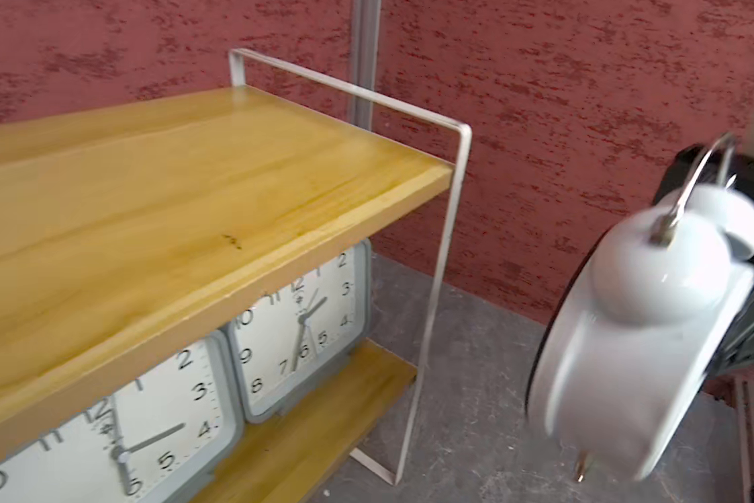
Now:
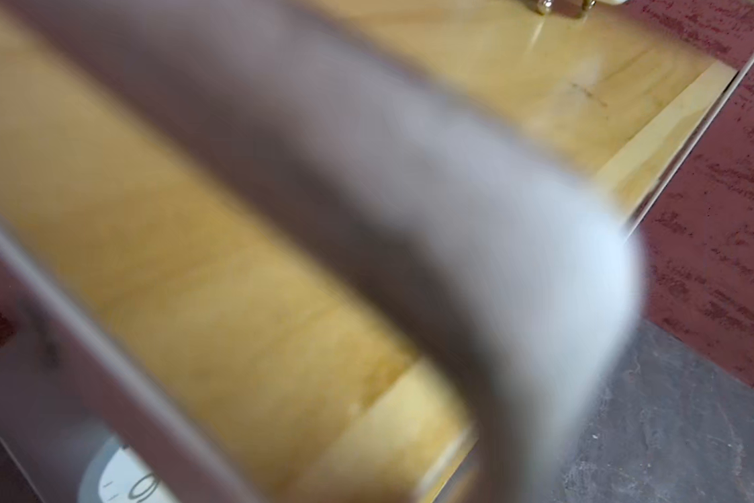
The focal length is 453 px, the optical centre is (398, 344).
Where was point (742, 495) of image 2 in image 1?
[653, 476]
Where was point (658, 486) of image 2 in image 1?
[571, 481]
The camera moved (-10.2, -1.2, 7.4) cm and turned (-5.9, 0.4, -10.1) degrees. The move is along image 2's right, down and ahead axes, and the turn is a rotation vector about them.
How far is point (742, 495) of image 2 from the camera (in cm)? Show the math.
Same point in image 1: (653, 476)
Lens distortion: small, but non-square pixels can throw off triangulation
Depth by eye: about 51.3 cm
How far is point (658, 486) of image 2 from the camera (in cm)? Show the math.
Same point in image 1: (571, 481)
Lens distortion: small, but non-square pixels can throw off triangulation
Depth by eye: about 48.9 cm
